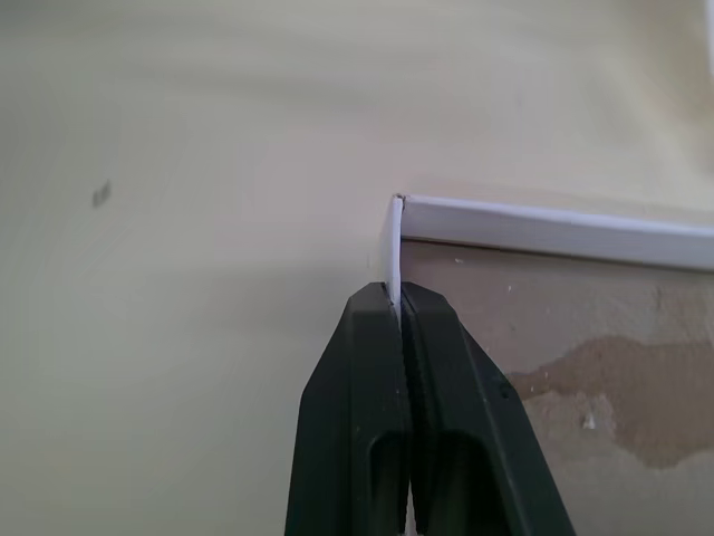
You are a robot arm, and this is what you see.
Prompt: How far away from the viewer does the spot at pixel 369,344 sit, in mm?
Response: Somewhere near 70 millimeters.

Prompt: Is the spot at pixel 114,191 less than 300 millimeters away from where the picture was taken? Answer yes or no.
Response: Yes.

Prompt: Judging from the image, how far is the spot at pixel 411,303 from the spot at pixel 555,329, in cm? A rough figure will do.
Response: Best guess: 5 centimeters.

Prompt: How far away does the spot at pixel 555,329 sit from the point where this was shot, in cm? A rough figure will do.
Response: Somewhere near 11 centimeters.

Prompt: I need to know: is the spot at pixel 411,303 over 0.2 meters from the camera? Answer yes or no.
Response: No.

